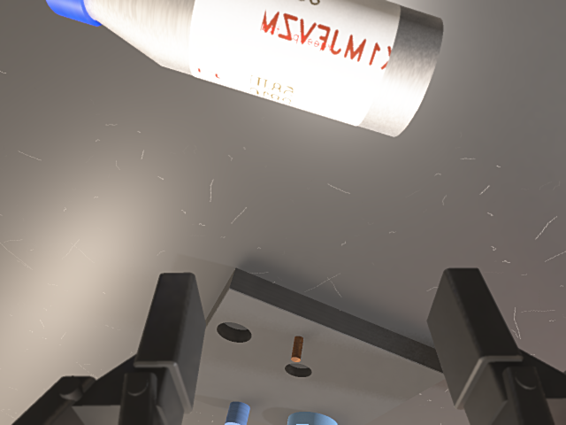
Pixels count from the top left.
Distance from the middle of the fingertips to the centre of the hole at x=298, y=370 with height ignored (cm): 20.3
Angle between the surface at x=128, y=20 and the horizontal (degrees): 20
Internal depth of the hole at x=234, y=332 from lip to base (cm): 1.1
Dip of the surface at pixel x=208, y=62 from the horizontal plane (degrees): 20
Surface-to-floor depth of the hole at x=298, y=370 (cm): 0.8
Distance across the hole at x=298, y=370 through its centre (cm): 2.1
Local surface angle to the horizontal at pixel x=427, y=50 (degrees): 47
